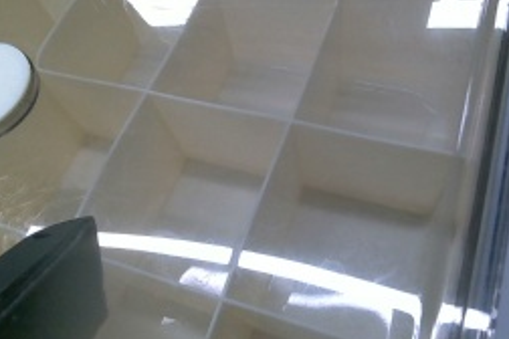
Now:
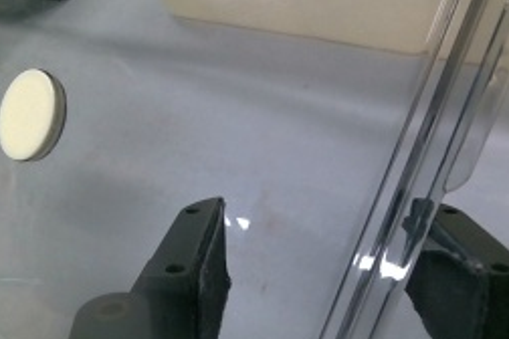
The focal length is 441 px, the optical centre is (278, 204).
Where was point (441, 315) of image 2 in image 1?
on the gripper
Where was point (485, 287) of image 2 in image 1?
on the gripper
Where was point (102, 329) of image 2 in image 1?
on the gripper
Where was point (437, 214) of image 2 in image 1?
on the gripper
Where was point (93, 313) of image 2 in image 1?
on the gripper
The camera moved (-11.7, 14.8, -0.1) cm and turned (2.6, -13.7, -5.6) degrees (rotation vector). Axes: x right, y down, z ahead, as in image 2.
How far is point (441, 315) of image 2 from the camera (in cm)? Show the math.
Same point in image 1: it moves with the camera, so can't triangulate
Depth by eye ≈ 8.1 cm
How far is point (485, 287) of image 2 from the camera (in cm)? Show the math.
Same point in image 1: it moves with the camera, so can't triangulate
Depth by eye ≈ 6.8 cm
